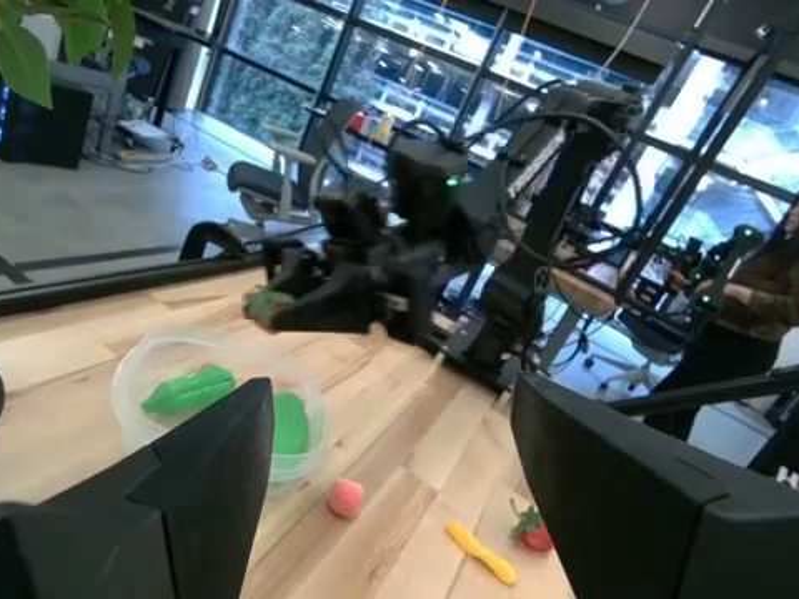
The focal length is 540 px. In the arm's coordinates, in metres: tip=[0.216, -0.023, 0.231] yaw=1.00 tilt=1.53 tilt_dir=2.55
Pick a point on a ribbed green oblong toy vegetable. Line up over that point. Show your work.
Ribbed green oblong toy vegetable: at (195, 390)
Where the gripper would land: below the image
Offset right in the image ≈ -0.044 m
Offset up in the image ≈ 0.302 m
Image right, in the arm's axes = (cos(yaw), sin(yaw)) = (cos(1.00), sin(1.00)) = (0.540, 0.841)
Image up, in the arm's axes = (-sin(yaw), cos(yaw)) = (-0.841, 0.540)
Move = offset right · image right + offset up · image up = -0.044 · (0.540, 0.841) + 0.302 · (-0.841, 0.540) = (-0.278, 0.126) m
Goal = tip + move = (0.216, -0.023) + (-0.278, 0.126) = (-0.062, 0.103) m
Distance to move = √((-0.278)² + 0.126²) = 0.305 m
Lined up before the move (within 0.02 m)? 0.305 ≥ 0.02, so no
